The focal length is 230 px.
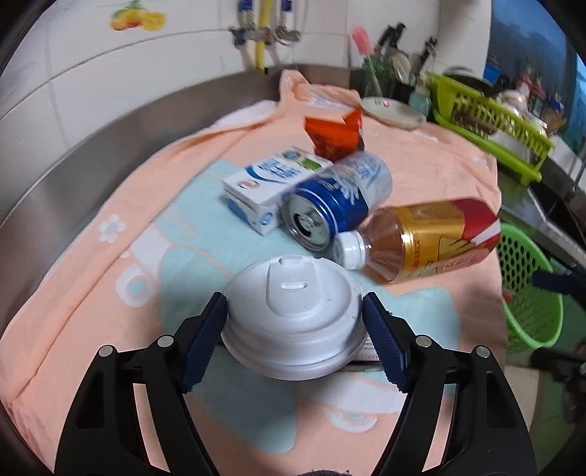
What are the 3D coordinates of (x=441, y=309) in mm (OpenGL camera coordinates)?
(136, -68, -169)

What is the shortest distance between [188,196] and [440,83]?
60.1cm

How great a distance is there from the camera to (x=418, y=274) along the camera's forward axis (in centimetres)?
16.8

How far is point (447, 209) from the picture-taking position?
160 mm

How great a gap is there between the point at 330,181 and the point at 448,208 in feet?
0.351

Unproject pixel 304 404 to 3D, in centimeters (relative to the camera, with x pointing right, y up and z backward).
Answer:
(0.7, -11.5, -12.3)

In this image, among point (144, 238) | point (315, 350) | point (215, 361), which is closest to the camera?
point (315, 350)

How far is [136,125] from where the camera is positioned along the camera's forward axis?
22.8 cm

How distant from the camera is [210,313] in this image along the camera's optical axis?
95 mm

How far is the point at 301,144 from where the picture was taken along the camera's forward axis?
363mm

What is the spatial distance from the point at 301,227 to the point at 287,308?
106mm

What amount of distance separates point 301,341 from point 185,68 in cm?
42.3

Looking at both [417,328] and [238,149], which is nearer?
[417,328]

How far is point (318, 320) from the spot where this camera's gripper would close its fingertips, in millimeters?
30

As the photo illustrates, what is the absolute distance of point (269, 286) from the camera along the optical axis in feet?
0.386

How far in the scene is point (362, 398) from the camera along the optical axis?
0.125 m

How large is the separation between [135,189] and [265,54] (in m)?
0.464

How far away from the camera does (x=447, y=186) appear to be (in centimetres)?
30.4

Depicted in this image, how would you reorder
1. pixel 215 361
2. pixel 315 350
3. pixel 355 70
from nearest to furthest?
1. pixel 315 350
2. pixel 215 361
3. pixel 355 70

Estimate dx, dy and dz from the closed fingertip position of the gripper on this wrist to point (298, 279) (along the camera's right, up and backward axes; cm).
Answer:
(0.2, 1.1, 0.8)

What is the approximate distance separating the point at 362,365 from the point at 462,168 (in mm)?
429

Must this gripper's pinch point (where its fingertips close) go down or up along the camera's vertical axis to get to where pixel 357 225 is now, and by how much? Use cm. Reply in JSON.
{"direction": "up", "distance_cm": 4.5}

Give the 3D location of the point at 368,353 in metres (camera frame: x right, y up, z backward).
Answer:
(0.048, -0.077, -0.129)

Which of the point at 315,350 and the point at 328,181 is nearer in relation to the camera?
the point at 315,350

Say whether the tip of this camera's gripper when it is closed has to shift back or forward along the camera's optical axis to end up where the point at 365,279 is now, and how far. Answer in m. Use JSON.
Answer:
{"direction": "forward", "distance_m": 0.063}

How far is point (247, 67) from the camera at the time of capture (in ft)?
1.326

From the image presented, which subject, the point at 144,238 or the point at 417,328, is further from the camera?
the point at 144,238
